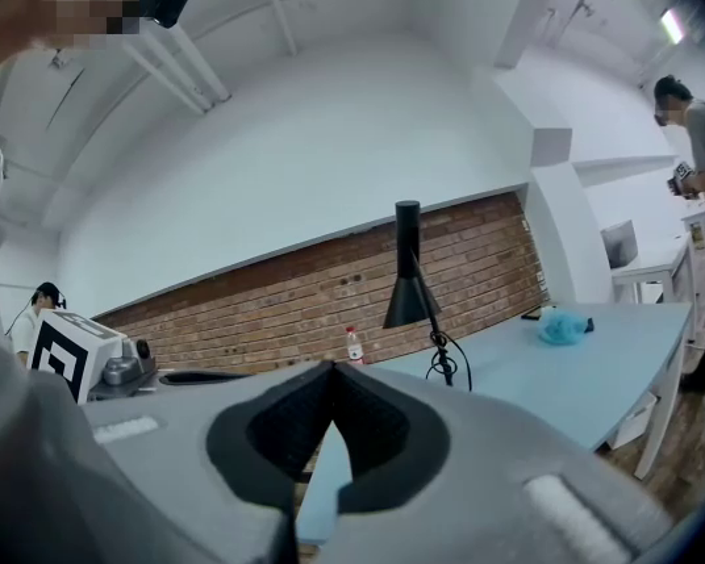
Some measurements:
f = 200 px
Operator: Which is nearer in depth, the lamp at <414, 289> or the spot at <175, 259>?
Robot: the lamp at <414, 289>
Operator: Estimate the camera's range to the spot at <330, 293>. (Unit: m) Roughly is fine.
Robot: 1.02 meters
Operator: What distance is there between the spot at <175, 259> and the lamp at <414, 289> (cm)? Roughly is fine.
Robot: 132 centimeters
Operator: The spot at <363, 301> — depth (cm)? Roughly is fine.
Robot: 101 centimeters
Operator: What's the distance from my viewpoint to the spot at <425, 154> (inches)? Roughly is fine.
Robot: 35 inches
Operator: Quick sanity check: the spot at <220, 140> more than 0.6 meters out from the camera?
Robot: yes
